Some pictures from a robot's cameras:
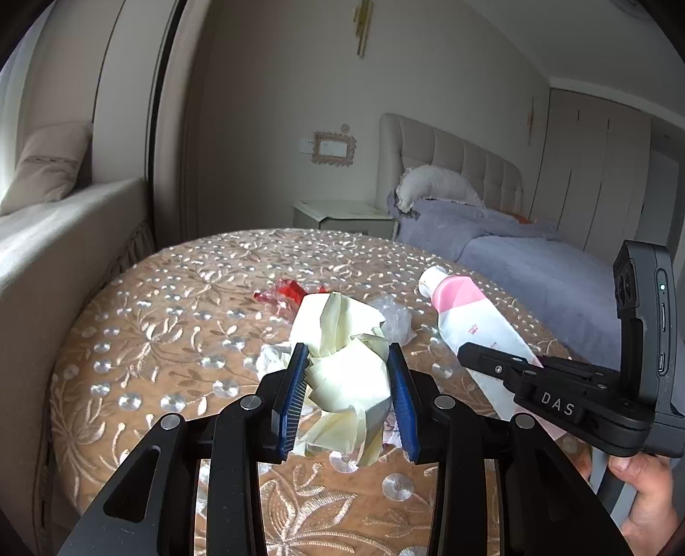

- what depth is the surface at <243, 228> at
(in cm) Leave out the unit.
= 143.4
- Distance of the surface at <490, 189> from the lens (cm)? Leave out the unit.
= 209.2
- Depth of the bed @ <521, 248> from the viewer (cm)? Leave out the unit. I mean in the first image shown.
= 111.6
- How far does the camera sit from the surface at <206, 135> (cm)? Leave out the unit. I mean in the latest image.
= 109.9
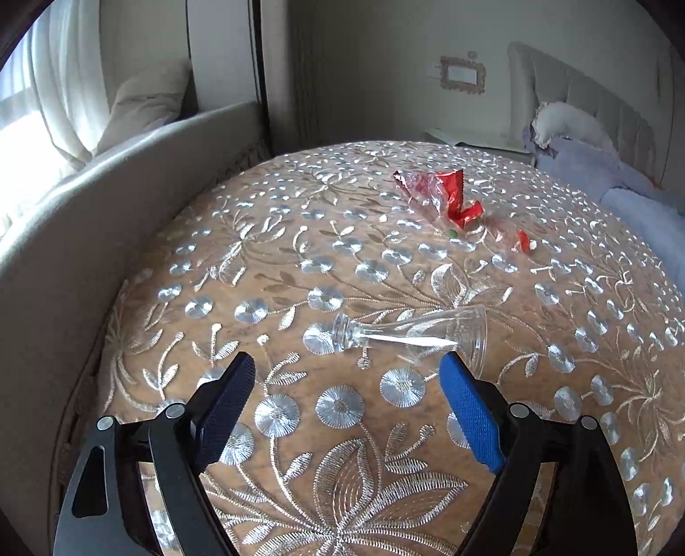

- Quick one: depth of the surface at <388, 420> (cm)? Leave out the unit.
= 12.3
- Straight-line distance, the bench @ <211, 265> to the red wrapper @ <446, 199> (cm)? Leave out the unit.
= 21.9
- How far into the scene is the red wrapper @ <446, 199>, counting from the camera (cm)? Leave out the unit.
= 22.6
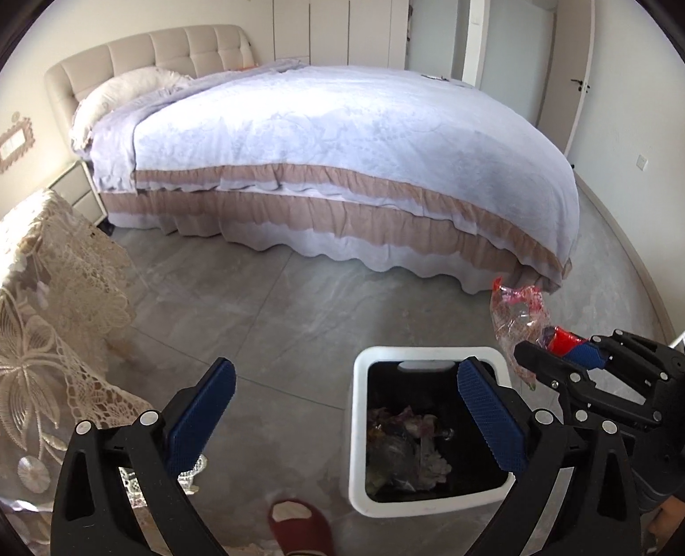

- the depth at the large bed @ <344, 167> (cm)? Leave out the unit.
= 58.1
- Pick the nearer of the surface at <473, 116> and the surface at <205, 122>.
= surface at <473, 116>
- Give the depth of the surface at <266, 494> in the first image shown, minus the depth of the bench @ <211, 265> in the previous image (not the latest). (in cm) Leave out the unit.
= -8.8
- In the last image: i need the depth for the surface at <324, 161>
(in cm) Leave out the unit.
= 58.2
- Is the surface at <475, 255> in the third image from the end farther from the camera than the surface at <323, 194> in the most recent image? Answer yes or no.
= Yes
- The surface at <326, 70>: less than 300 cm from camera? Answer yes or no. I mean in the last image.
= Yes
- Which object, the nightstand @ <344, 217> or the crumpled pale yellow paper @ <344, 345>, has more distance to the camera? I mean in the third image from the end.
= nightstand
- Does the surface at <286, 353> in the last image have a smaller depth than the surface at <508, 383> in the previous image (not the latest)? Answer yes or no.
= No
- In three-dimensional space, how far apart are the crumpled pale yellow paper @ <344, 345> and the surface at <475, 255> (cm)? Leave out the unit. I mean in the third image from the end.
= 112.4
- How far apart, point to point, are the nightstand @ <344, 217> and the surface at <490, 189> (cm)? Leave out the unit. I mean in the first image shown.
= 160.9
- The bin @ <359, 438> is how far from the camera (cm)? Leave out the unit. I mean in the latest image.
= 25.1
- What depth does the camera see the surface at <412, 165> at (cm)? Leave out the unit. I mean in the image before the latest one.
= 40.2
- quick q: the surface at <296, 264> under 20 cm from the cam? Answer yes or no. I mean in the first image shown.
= No
